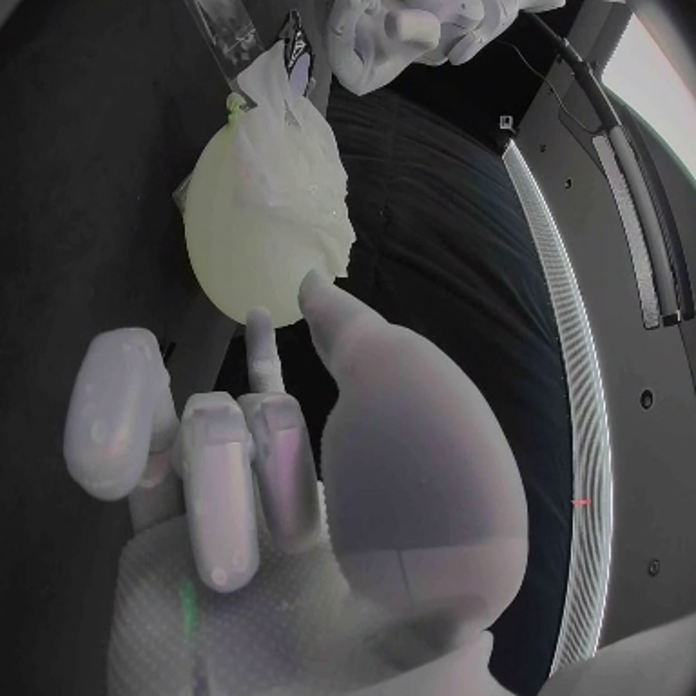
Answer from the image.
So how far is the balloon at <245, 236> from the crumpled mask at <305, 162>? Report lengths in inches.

2.6

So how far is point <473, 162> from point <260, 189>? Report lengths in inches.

89.1

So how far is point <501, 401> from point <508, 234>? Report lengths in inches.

40.8

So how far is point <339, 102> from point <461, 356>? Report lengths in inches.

62.7

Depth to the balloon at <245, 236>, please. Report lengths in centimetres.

16.6

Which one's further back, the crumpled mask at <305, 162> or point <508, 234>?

point <508, 234>

